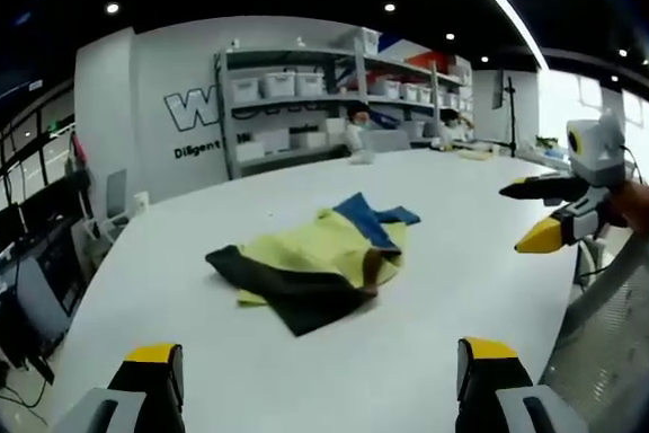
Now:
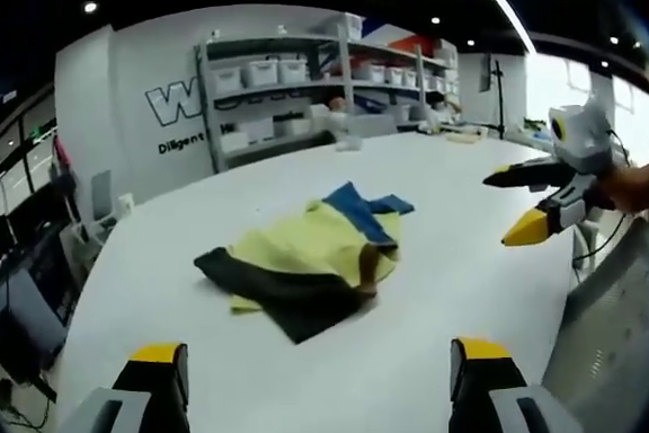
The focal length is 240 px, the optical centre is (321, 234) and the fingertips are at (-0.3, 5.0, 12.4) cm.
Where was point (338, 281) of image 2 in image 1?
[343, 282]
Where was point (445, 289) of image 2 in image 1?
[448, 294]
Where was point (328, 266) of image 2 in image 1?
[333, 267]
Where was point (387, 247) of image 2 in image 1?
[389, 253]
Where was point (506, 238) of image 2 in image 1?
[519, 245]
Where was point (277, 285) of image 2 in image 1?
[284, 283]
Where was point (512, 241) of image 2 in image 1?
[524, 248]
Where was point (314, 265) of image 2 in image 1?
[320, 266]
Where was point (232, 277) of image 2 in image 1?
[242, 274]
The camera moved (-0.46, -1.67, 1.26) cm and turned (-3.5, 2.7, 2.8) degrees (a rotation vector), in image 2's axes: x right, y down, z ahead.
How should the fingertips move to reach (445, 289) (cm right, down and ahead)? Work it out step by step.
Same point in image 1: (448, 294)
Lens distortion: large, but it mostly cancels out here
Corrected for the turn = (448, 294) rotated by (3.5, -2.7, -2.8) degrees = (435, 272)
Disparity in y = 272 - 289 = -17 px
Pixels from centre = 272 - 234 = 38 px
Depth = (focal length · move down - pixels from centre · move ahead) / disparity = (240 · (-1.67) - 38 · 1.26) / (-17) = (-400.8 - 47.88) / (-17) = -448.68 / (-17) = 26.4 cm
Right of the camera ≈ 15.5 cm
Down from the camera ≈ 6.8 cm
Offset = (right, down, depth) - fingertips = (15.5, 6.8, 26.4) - (-0.3, 5.0, 12.4) = (15.8, 1.8, 14.0) cm
Would closing now pinch that exact spot? no
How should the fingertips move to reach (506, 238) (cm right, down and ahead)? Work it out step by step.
Same point in image 1: (519, 245)
Lens distortion: too large to triangulate
Depth by eye ≈ 16.7 cm
Right of the camera ≈ 16.5 cm
Down from the camera ≈ 0.3 cm
Offset = (right, down, depth) - fingertips = (16.5, 0.3, 16.7) - (-0.3, 5.0, 12.4) = (16.8, -4.7, 4.3) cm
Would closing now pinch that exact spot? no
